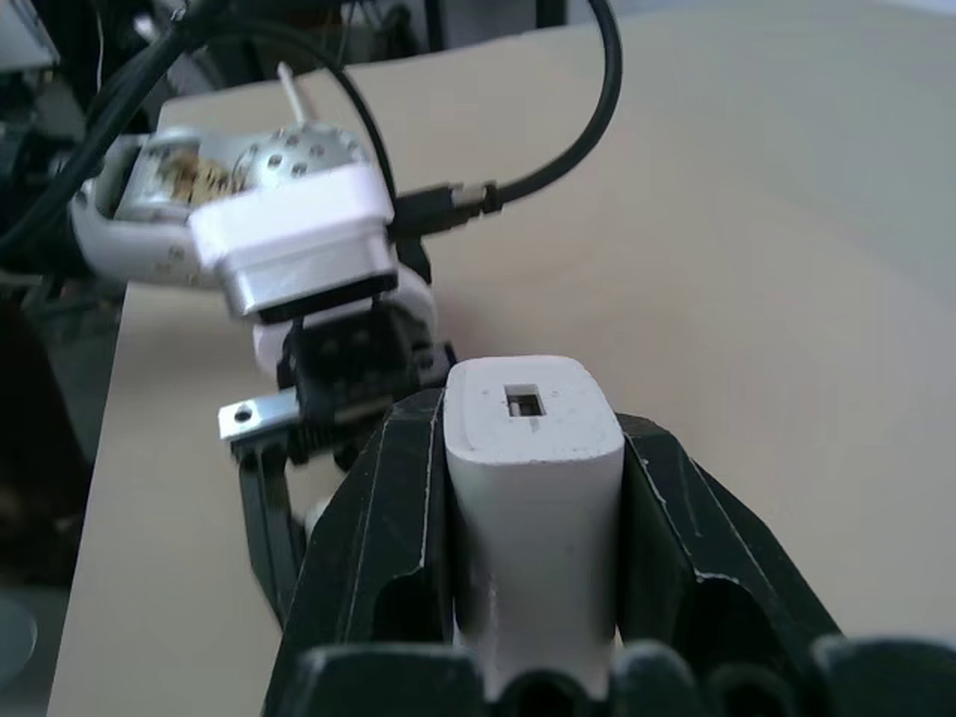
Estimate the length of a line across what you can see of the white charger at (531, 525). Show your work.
Actual size ~ 1.9 cm
Endpoints: (460, 525), (617, 525)
Size in the image = 617 - 460 = 157 px
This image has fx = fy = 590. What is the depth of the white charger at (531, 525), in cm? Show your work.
Depth = focal length * actual size / size in the image = 590 * 1.9 / 157 = 7.1 cm
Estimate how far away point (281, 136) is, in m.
0.24
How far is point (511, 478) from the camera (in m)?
0.07
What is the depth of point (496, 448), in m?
0.07
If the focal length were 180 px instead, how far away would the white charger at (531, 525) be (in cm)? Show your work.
Depth = focal length * actual size / size in the image = 180 * 1.9 / 157 = 2.2 cm
